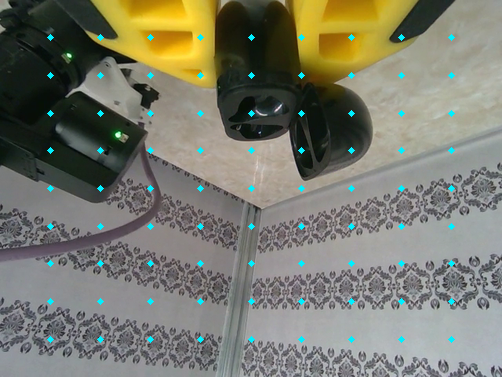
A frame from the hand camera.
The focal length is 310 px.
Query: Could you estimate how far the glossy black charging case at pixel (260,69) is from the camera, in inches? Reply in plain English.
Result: Approximately 2.6 in.
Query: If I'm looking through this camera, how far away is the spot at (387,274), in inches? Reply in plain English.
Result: Maybe 20.2 in.
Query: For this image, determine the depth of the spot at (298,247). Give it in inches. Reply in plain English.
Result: 27.1 in.
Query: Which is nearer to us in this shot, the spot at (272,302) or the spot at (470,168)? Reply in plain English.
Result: Should be the spot at (470,168).
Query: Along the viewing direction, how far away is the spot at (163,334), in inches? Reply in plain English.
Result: I'd estimate 23.9 in.
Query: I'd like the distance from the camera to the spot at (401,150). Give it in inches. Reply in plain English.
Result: Depth: 20.1 in.
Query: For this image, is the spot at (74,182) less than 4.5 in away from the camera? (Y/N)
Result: N
